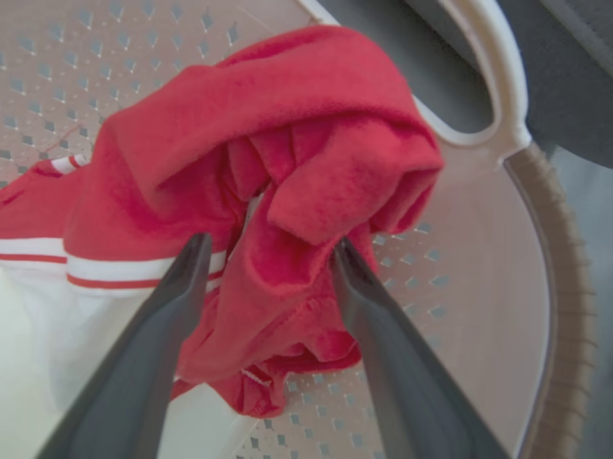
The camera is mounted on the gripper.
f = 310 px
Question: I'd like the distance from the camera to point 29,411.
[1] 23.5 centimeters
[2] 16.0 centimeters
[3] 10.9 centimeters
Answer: 2

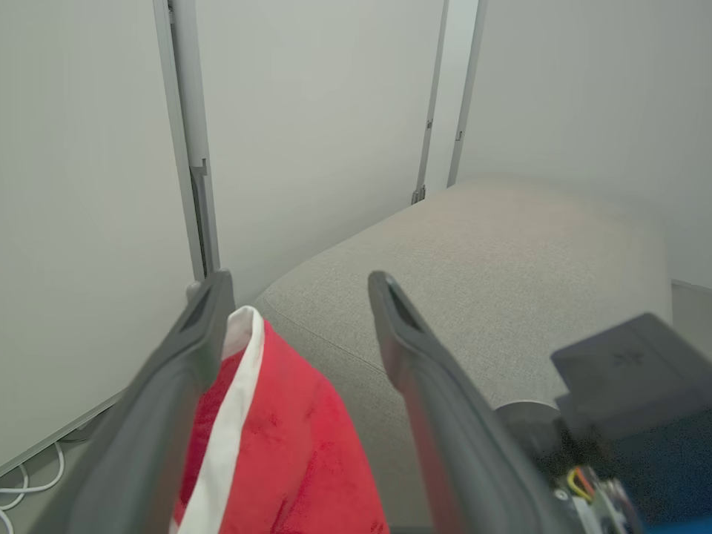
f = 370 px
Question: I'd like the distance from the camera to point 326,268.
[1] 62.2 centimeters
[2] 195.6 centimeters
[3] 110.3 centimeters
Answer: 1

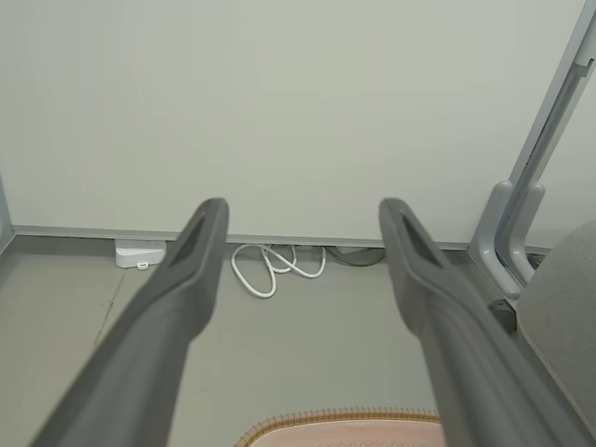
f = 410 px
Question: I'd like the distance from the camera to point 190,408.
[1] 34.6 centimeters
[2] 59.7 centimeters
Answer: 2

